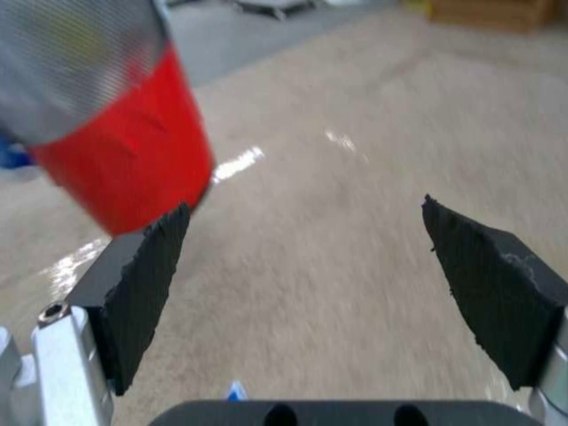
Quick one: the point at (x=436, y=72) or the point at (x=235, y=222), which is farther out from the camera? point at (x=436, y=72)
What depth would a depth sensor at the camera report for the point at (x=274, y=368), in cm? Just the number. 37.0
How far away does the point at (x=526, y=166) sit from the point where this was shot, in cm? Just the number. 54.0
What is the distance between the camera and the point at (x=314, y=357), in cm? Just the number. 37.2
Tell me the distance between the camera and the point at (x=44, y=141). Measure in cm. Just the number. 27.6
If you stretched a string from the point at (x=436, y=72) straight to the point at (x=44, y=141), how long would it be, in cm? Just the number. 92.3
